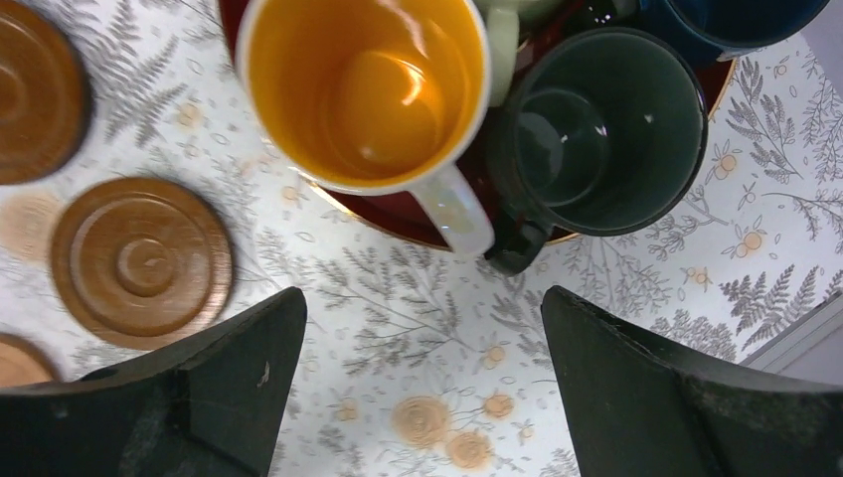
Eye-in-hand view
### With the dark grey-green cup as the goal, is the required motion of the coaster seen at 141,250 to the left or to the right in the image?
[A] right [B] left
[A] right

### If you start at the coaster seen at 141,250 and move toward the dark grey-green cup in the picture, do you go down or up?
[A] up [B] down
[A] up

